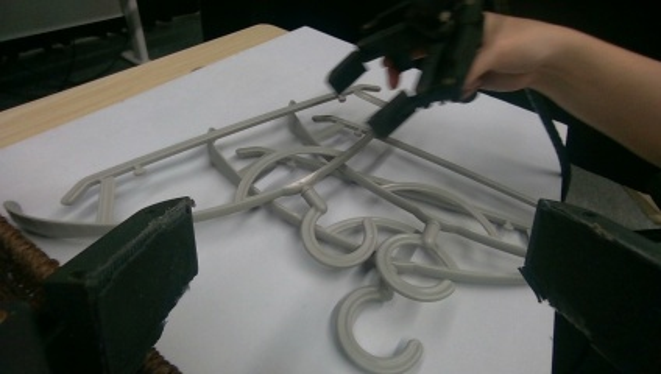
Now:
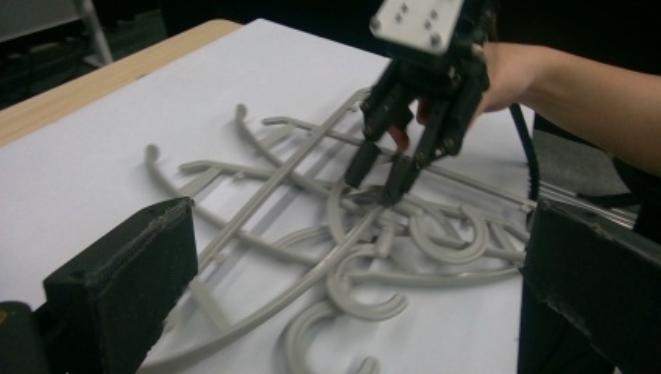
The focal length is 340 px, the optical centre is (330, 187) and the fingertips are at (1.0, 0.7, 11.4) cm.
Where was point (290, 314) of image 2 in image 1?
[341, 294]
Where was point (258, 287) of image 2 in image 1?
[313, 267]
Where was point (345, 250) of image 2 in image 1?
[393, 237]
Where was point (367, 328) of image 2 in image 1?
[411, 314]
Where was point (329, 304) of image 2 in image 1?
[376, 288]
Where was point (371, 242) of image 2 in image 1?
[417, 233]
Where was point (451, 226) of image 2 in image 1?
[491, 227]
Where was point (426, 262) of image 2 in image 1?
[468, 259]
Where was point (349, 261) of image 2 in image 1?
[397, 247]
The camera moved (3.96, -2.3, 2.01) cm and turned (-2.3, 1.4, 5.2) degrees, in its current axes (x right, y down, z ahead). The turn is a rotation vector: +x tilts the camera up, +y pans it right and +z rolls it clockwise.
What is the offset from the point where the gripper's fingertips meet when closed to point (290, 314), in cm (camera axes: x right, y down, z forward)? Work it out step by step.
Match in image 1: (341, 294)
Lens distortion: small
Without the rotation = (341, 294) rotated by (2.3, -1.4, -5.2) degrees = (342, 278)
Parallax in x = 342 − 290 = 52 px
Pixels from centre = 342 − 330 = 12 px
Depth = (focal length × move right − pixels from centre × move ahead) ÷ parallax = (340 × 3.96 − 12 × 2.01) ÷ 52 = (1346.4 − 24.12) ÷ 52 = 1322.28 ÷ 52 = 25.4 cm
Right of the camera = (x − centre x) × depth ÷ focal length = (290 − 330) × 25.4 ÷ 340 = -3.0 cm
Down from the camera = (y − centre y) × depth ÷ focal length = (314 − 187) × 25.4 ÷ 340 = 9.5 cm
Offset = (right, down, depth) − fingertips = (-3.0, 9.5, 25.4) − (1.0, 0.7, 11.4) = (-4.0, 8.8, 14.0) cm
Is that point where the fingertips would close? no
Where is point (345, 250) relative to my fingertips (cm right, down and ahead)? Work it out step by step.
Match in image 1: (393, 237)
Lens distortion: small
Without the rotation = (393, 237) rotated by (2.3, -1.4, -5.2) degrees = (388, 217)
Parallax in x = 388 − 345 = 43 px
Pixels from centre = 388 − 330 = 58 px
Depth = (focal length × move right − pixels from centre × move ahead) ÷ parallax = (340 × 3.96 − 58 × 2.01) ÷ 43 = (1346.4 − 116.58) ÷ 43 = 1229.82 ÷ 43 = 28.6 cm
Right of the camera = (x − centre x) × depth ÷ focal length = (345 − 330) × 28.6 ÷ 340 = 1.3 cm
Down from the camera = (y − centre y) × depth ÷ focal length = (250 − 187) × 28.6 ÷ 340 = 5.3 cm
Offset = (right, down, depth) − fingertips = (1.3, 5.3, 28.6) − (1.0, 0.7, 11.4) = (0.3, 4.6, 17.2) cm
Is that point where the fingertips would close? no
